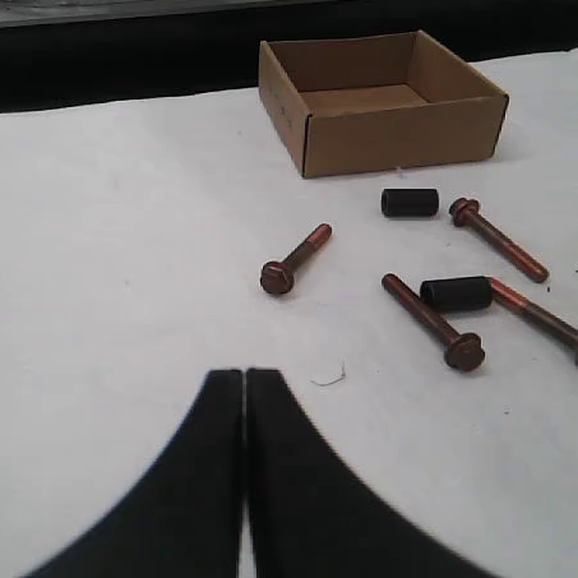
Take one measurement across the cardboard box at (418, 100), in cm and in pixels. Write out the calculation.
Real span ≈ 17.8 cm
Endpoints: (268, 111), (506, 95)
Span in pixels = √((506 − 268)² + (111 − 95)²) = 239 px
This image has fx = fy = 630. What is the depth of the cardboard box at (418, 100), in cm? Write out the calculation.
Distance = focal length × real span ÷ span in pixels = 630 × 17.8 ÷ 239 = 46.9 cm
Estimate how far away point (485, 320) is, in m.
0.332
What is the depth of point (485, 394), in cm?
29.2
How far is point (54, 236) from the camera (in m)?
0.395
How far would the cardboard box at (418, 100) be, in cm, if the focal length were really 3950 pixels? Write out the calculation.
Distance = focal length × real span ÷ span in pixels = 3950 × 17.8 ÷ 239 = 294.2 cm
